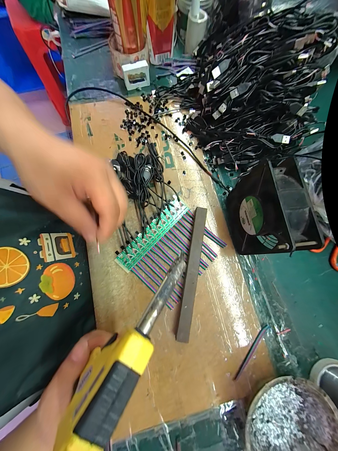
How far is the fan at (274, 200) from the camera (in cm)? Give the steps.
Edges: (267, 159), (267, 254)
True span ≈ 14.6 cm
Span in the image = 254 − 159 = 95 px
Focal length ≈ 150 px
Distance = focal length × true span ÷ span in the image = 150 × 14.6 ÷ 95 = 23.1 cm
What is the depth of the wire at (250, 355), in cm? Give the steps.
Edges: (267, 324), (234, 380)
True span ≈ 10.3 cm
Span in the image = √((267 − 234)² + (380 − 324)²) = 65 px
Distance = focal length × true span ÷ span in the image = 150 × 10.3 ÷ 65 = 23.8 cm
